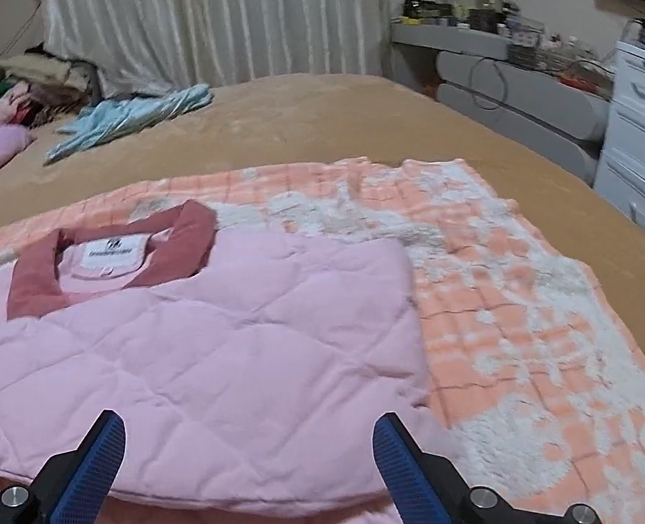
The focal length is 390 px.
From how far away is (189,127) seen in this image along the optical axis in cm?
87.0

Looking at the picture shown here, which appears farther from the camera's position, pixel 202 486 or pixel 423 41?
pixel 423 41

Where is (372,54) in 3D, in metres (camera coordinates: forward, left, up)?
(2.464, -0.411, 1.476)

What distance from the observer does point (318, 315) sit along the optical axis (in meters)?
0.23

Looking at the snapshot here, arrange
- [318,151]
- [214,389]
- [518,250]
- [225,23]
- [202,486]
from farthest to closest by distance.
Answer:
1. [225,23]
2. [318,151]
3. [518,250]
4. [214,389]
5. [202,486]

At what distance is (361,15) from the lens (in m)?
2.29

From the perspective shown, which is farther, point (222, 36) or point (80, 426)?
point (222, 36)

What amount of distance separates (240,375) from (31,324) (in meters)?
0.17

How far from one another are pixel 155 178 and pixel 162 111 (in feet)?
1.64

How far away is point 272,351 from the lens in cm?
20.3

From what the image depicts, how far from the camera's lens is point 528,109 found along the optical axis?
136.2cm

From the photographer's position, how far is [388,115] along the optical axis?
0.87 m

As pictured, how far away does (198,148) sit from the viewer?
70.4 centimetres

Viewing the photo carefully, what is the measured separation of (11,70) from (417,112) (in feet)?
6.83

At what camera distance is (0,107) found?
4.225 feet

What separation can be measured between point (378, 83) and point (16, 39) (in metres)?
2.44

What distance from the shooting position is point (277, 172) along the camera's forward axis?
51.7cm

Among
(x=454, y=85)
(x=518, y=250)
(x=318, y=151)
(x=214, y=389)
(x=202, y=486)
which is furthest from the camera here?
(x=454, y=85)

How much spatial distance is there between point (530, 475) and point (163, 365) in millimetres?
228

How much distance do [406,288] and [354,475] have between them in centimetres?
12.6

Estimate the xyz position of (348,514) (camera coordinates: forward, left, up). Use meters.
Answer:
(0.156, -0.017, -0.118)

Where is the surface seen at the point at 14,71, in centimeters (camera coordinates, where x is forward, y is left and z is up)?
(144.1, 158.4, 115.2)
